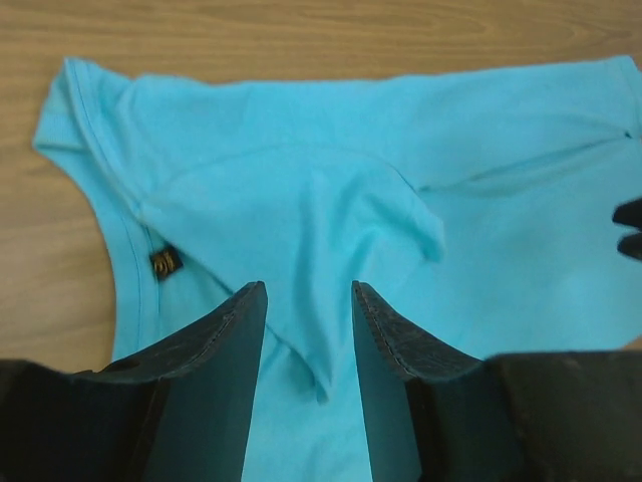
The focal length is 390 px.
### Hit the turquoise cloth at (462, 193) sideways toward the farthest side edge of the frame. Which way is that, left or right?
left

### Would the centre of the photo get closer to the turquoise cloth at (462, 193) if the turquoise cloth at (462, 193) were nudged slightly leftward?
yes

